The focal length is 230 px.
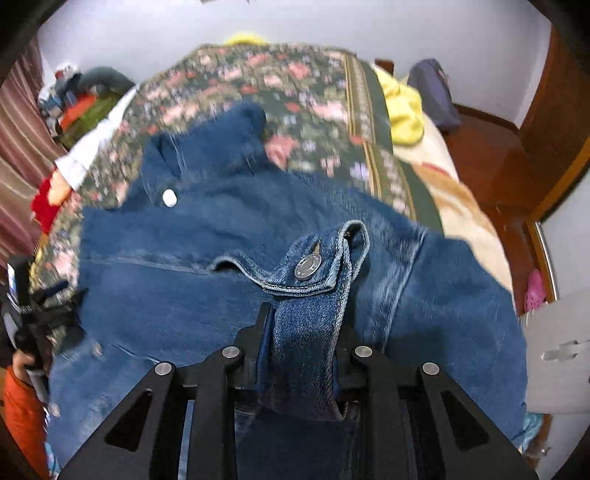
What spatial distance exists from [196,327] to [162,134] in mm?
270

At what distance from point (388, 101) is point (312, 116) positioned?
139 millimetres

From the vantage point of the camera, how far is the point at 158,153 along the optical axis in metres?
0.24

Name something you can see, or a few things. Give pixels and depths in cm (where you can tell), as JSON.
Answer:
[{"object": "sleeve cuff", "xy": [309, 280]}, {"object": "collar button", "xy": [169, 198], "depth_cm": 24.1}]

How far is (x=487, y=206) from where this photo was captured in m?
0.79

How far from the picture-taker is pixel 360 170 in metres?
0.19

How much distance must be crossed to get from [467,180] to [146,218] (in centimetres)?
125.8

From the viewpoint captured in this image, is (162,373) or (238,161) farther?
(238,161)

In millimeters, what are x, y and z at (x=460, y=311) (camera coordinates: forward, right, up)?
(105, 96, -37)

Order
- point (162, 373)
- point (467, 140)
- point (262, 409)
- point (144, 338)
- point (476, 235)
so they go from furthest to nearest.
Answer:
point (467, 140)
point (476, 235)
point (144, 338)
point (262, 409)
point (162, 373)

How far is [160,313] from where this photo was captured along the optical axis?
155mm

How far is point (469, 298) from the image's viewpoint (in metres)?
0.11

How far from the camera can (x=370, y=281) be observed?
0.443 feet

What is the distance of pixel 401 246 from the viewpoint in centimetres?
14.6

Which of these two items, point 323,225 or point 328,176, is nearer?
point 323,225

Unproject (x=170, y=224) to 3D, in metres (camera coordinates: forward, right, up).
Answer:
(0.216, -0.137, 0.027)

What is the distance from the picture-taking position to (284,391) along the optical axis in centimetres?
9.1

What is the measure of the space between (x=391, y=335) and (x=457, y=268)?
0.197 ft
